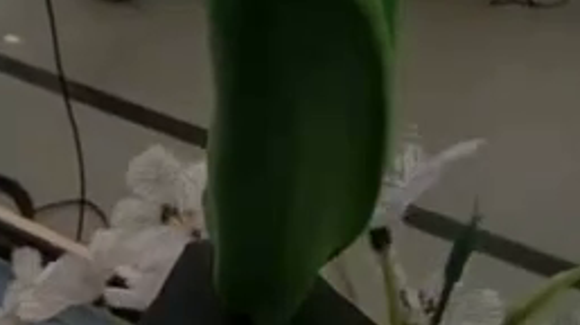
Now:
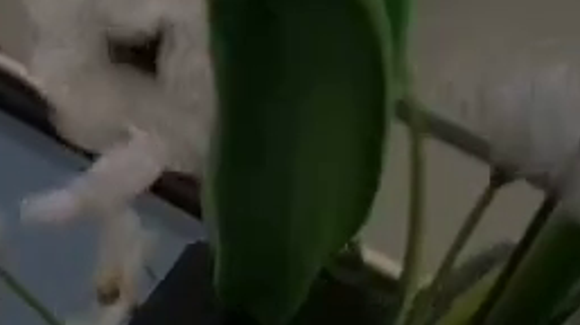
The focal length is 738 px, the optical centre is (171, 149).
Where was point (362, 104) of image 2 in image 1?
on the gripper
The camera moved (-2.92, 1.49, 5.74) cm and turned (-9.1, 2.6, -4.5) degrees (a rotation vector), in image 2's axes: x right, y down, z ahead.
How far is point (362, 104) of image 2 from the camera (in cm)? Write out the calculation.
In image 1: it moves with the camera, so can't triangulate
Depth by eye ≈ 7.5 cm
